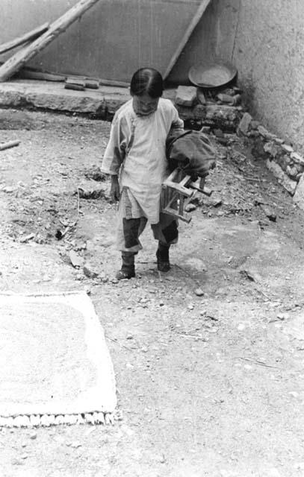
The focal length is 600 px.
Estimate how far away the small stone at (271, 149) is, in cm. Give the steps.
Edge pixels: (272, 141), (272, 157)
True span ~ 18.5 cm
Apparent span = 157 - 141 = 16 px
Depth = focal length * true span / apparent span = 600 * 18.5 / 16 = 693.8 cm
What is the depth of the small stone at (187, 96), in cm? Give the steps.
Edge pixels: (175, 96), (197, 96)
True span ~ 27.8 cm
Apparent span = 197 - 175 = 22 px
Depth = focal length * true span / apparent span = 600 * 27.8 / 22 = 758.2 cm
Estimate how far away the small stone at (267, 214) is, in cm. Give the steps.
Edge pixels: (261, 204), (276, 221)
True span ~ 21.6 cm
Apparent span = sqrt((276 - 261)**2 + (221 - 204)**2) = 23 px
Depth = focal length * true span / apparent span = 600 * 21.6 / 23 = 563.5 cm
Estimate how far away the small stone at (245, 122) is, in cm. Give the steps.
Edge pixels: (248, 112), (240, 135)
True span ~ 29.3 cm
Apparent span = sqrt((248 - 240)**2 + (135 - 112)**2) = 24 px
Depth = focal length * true span / apparent span = 600 * 29.3 / 24 = 732.5 cm
